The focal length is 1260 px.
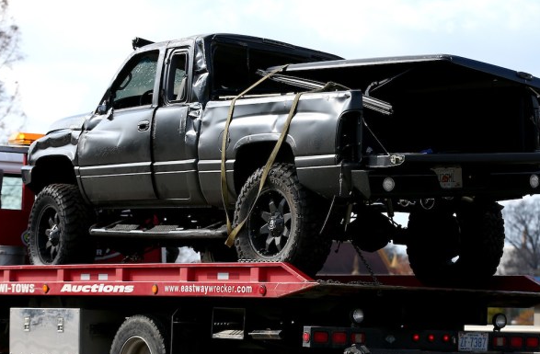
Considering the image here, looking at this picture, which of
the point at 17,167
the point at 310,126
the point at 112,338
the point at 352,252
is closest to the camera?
the point at 310,126

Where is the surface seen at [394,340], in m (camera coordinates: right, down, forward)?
(1.00, 1.32, 10.18)

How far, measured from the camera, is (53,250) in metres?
12.8

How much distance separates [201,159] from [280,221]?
1238mm

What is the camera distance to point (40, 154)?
13084mm

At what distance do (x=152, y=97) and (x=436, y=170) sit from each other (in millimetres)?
3130

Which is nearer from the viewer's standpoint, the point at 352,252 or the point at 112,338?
the point at 112,338

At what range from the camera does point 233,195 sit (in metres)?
10.9

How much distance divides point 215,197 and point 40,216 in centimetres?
264

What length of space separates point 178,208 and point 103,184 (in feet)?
2.97

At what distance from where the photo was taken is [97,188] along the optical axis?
1233 cm

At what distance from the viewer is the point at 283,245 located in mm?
10304

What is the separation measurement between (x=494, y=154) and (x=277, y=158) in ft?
5.84

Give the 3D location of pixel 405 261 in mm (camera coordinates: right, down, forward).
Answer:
(6975, 4372, 65565)

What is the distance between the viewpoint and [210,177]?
11.1 metres

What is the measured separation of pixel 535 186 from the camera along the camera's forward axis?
10.6m

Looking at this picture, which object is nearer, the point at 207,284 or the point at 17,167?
the point at 207,284

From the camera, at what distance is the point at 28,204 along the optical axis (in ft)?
47.9

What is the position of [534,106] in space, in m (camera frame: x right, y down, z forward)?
(2.27, -0.61, 11.01)

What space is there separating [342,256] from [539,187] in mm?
51361

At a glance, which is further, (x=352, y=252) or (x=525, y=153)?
(x=352, y=252)

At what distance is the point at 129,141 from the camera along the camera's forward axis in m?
12.0

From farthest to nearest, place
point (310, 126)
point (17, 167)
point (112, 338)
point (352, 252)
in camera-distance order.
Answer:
1. point (352, 252)
2. point (17, 167)
3. point (112, 338)
4. point (310, 126)
